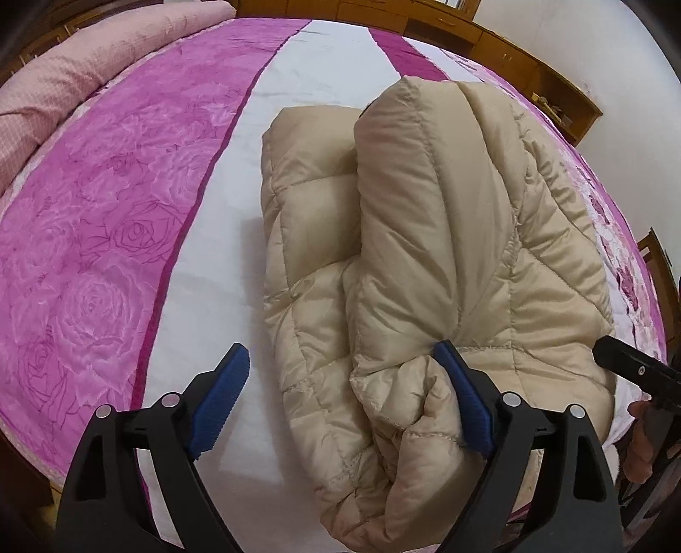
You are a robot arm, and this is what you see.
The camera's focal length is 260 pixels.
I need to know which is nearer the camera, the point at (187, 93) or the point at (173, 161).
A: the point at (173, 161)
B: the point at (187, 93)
A

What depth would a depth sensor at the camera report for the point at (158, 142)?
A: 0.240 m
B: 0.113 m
A

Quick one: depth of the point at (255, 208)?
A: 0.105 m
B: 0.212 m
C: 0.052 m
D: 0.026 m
B

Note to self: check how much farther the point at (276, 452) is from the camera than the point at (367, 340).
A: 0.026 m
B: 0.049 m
A

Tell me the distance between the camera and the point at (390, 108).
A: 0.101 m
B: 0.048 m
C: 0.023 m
A

